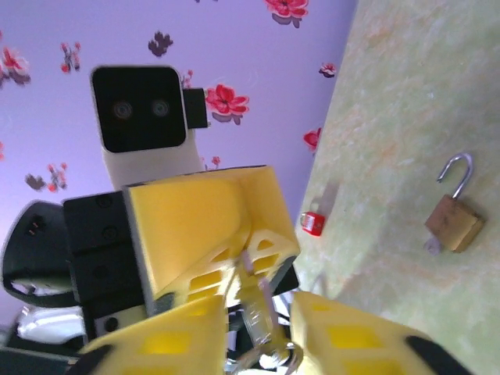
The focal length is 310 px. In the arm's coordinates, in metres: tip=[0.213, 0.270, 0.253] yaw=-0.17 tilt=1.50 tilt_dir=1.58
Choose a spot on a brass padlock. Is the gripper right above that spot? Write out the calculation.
Brass padlock: pixel (454, 223)
Spot straight below the gripper: (257, 307)
Error right in the picture ≈ -0.039 m (measured in the arm's xy plane; from this camera angle, the point appears right of the landing spot)
Error up in the picture ≈ 0.158 m
Picture right, in the arm's axes = (cos(yaw), sin(yaw)) = (cos(-0.17), sin(-0.17)) = (0.986, -0.169)
Picture up, in the arm's axes = (-sin(yaw), cos(yaw)) = (0.169, 0.986)
Move = error right × picture right + error up × picture up = -0.039 × (0.986, -0.169) + 0.158 × (0.169, 0.986) = (-0.012, 0.162) m
Goal = tip + move = (0.213, 0.270) + (-0.012, 0.162) = (0.201, 0.432) m
Distance to move = √((-0.012)² + 0.162²) = 0.162 m
Lined up (within 0.02 m)? 0.162 ≥ 0.02, so no
